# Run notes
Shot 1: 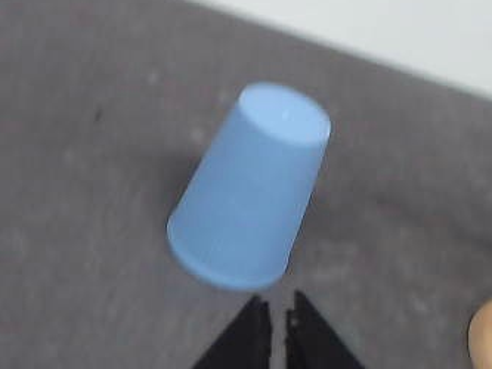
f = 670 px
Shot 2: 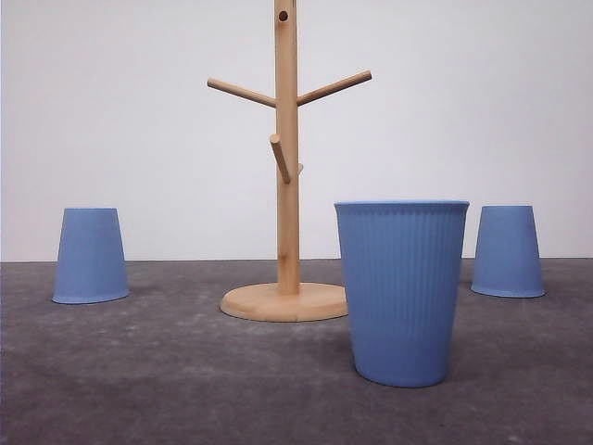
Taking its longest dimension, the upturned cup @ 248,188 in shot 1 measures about 13 centimetres.
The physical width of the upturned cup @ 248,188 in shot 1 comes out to 7 centimetres.
